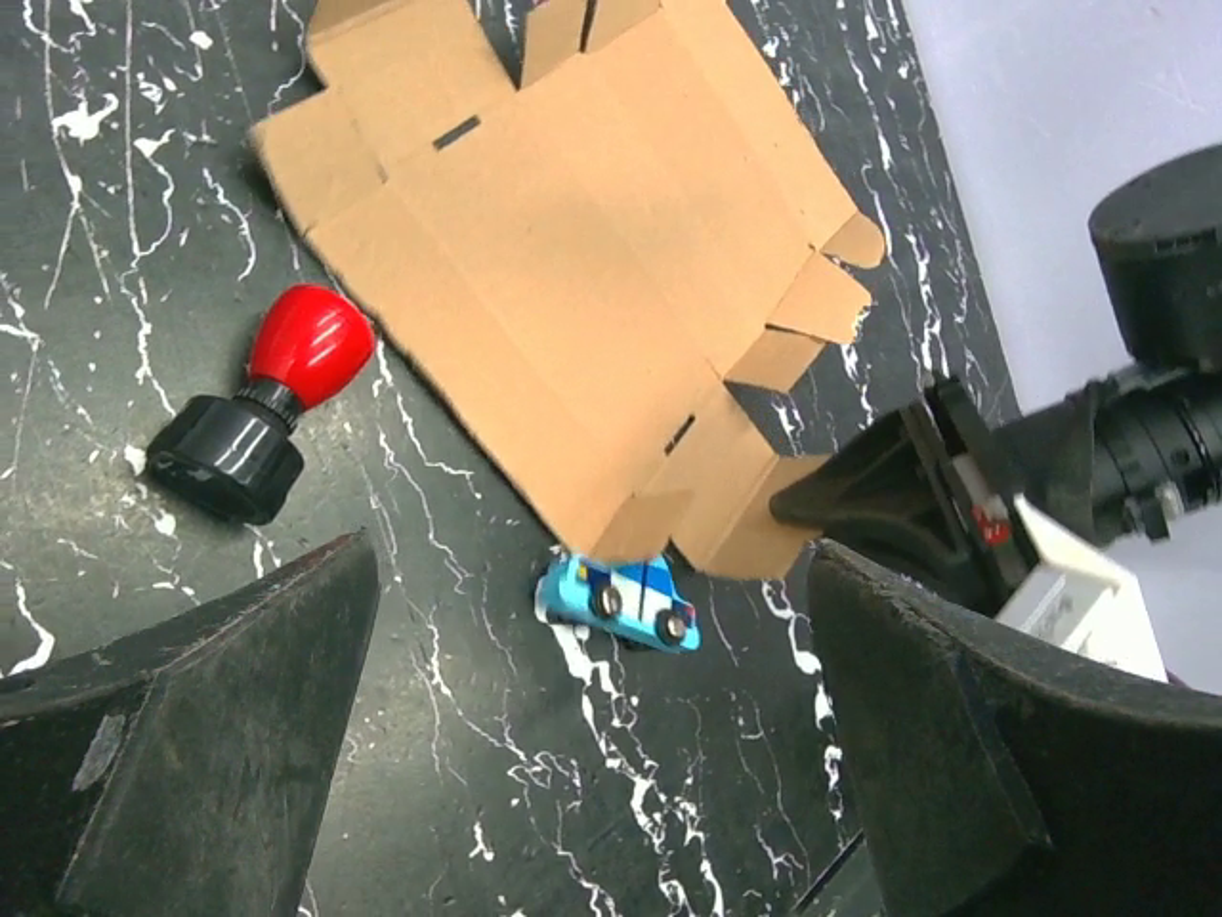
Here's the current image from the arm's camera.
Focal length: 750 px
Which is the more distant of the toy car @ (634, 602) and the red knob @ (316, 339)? toy car
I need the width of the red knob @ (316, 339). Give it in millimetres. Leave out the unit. 33
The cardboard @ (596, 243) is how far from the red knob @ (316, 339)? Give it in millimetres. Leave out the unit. 167
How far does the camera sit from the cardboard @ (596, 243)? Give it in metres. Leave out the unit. 0.365
